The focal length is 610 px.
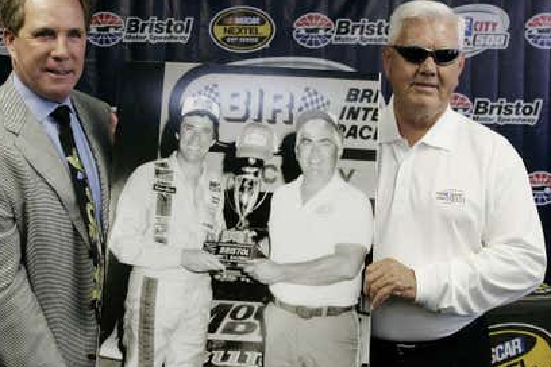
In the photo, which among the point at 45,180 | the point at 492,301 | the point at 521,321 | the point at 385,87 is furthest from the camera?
the point at 385,87

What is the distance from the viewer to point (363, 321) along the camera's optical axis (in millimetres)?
1492

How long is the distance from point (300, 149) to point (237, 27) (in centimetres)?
227

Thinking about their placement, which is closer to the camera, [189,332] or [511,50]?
[189,332]

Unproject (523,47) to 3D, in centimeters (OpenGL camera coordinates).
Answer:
(143, 78, -365)

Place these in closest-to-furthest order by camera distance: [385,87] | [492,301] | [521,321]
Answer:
[492,301] → [521,321] → [385,87]

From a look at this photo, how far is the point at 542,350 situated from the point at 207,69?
5.83 ft

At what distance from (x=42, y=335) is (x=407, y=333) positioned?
955 mm

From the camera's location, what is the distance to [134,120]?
1.53m

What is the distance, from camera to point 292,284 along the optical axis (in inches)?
58.6

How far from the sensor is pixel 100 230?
4.84 ft

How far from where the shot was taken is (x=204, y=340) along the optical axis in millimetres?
1472

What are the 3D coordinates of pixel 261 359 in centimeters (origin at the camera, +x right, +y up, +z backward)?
(-4, -43, -148)

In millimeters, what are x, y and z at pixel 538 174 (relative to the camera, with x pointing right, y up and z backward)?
(1541, 49, -3673)

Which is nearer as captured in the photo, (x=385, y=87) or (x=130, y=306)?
(x=130, y=306)

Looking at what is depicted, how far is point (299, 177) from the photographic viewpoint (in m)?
1.53

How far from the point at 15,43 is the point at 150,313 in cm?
71

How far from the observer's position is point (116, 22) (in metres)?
3.60

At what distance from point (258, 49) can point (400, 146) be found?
2093 mm

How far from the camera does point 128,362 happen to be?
4.69ft

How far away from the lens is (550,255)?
3.69 m

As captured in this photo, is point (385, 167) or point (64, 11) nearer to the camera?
point (64, 11)

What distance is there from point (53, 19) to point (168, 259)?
62cm
